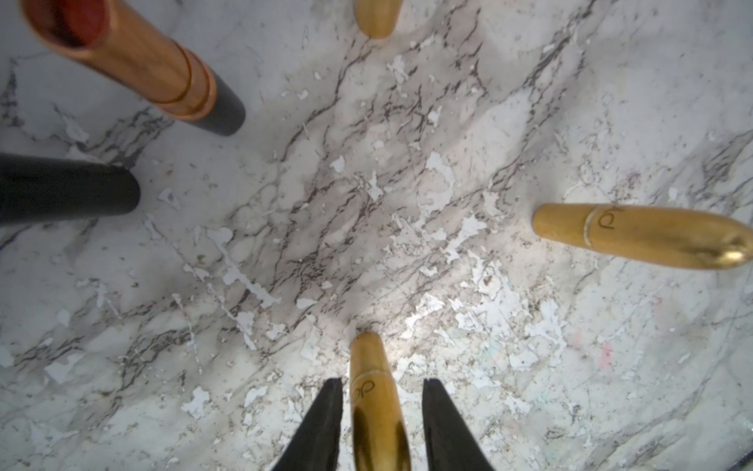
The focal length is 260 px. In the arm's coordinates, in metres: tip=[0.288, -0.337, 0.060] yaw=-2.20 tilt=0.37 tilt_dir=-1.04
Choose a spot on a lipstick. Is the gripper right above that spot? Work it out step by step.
Lipstick: at (377, 408)
Going straight down, the gripper lands at: (380, 389)
Error right in the image ~ -0.001 m
Error up in the image ~ -0.003 m
Image right, in the arm's axes = (cos(yaw), sin(yaw)) = (cos(-2.20), sin(-2.20)) = (-0.589, -0.808)
Image up, in the arm's axes = (-sin(yaw), cos(yaw)) = (0.808, -0.589)
Move = error right * image right + error up * image up = -0.001 * (-0.589, -0.808) + (-0.003) * (0.808, -0.589) = (-0.002, 0.003) m
Goal = tip + move = (0.288, -0.337) + (-0.002, 0.003) = (0.286, -0.334) m
Distance to move = sqrt((-0.002)**2 + 0.003**2) = 0.004 m
Lined up (within 0.02 m)? 0.004 < 0.02, so yes
